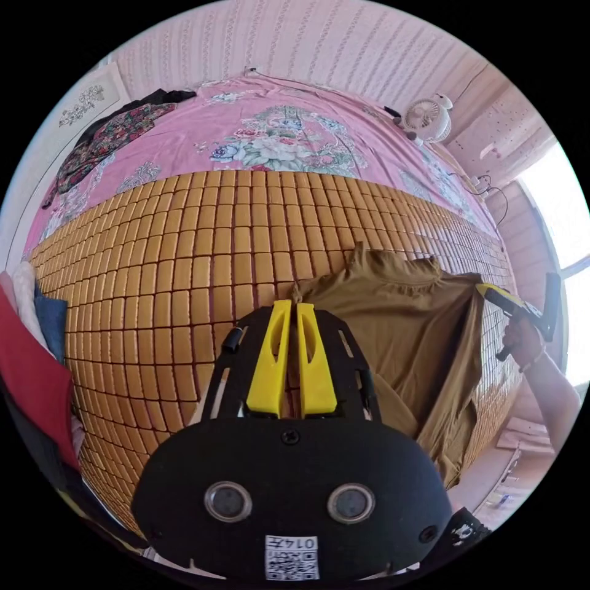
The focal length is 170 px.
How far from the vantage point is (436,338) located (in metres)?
0.269

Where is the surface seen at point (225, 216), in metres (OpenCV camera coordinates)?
(-0.113, -0.130, 0.234)

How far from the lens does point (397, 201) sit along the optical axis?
1.111ft

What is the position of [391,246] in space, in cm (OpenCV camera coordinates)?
(17.6, -10.2, 29.2)

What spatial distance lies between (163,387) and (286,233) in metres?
0.276

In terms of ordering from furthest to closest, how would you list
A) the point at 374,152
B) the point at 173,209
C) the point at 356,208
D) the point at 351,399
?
1. the point at 374,152
2. the point at 356,208
3. the point at 173,209
4. the point at 351,399

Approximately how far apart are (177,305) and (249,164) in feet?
0.971

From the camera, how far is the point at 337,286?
24.1 cm

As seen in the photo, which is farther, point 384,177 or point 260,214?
point 384,177

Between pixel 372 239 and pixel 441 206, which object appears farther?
pixel 441 206

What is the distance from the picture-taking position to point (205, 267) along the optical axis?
210 mm

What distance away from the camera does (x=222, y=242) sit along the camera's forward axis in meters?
0.224

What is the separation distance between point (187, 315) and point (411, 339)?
346 mm

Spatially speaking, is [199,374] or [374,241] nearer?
[199,374]

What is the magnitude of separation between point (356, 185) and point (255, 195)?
0.728 feet

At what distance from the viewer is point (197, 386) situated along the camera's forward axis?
174 mm

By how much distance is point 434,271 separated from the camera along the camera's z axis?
0.300 m

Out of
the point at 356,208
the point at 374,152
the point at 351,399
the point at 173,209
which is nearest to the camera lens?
the point at 351,399

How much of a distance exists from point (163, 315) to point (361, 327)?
0.276m

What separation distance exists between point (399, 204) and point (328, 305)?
32.5 cm

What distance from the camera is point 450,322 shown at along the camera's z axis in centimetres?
28.5

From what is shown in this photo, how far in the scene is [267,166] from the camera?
0.280 meters

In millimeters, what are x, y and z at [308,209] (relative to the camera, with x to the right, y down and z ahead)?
(17, -153, 269)
